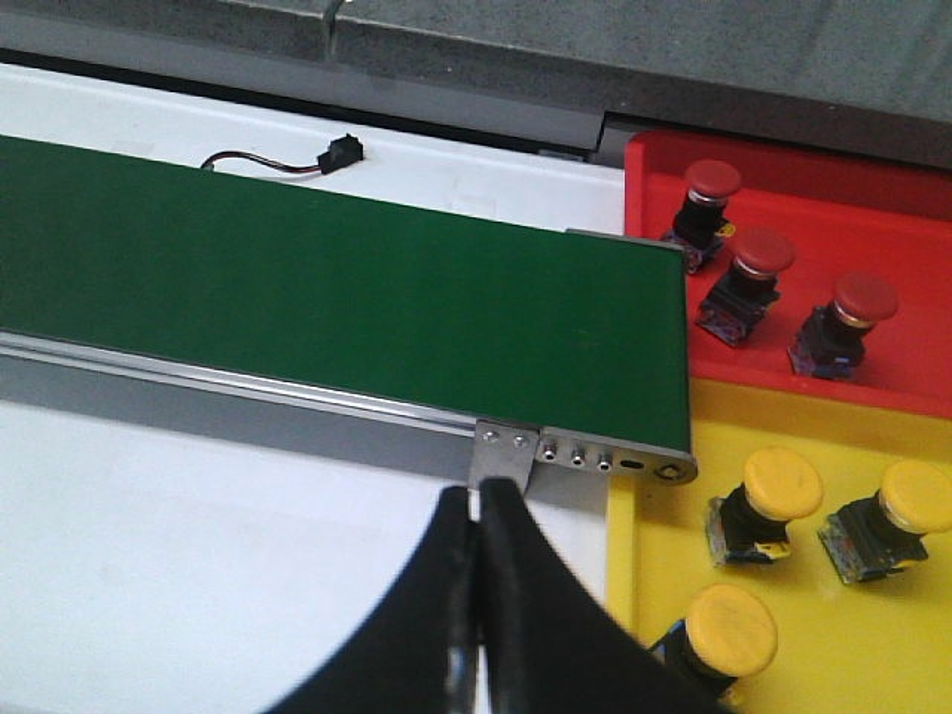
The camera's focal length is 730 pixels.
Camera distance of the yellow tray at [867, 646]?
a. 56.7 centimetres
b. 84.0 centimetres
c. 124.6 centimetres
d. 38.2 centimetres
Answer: d. 38.2 centimetres
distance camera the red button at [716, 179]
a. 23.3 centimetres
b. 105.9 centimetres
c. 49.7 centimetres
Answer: c. 49.7 centimetres
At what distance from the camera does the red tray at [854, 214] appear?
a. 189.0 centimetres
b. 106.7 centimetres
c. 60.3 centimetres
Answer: c. 60.3 centimetres
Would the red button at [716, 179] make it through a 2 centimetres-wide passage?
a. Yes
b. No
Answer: b. No
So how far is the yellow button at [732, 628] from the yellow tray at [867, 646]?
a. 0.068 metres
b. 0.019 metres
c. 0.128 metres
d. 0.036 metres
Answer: c. 0.128 metres
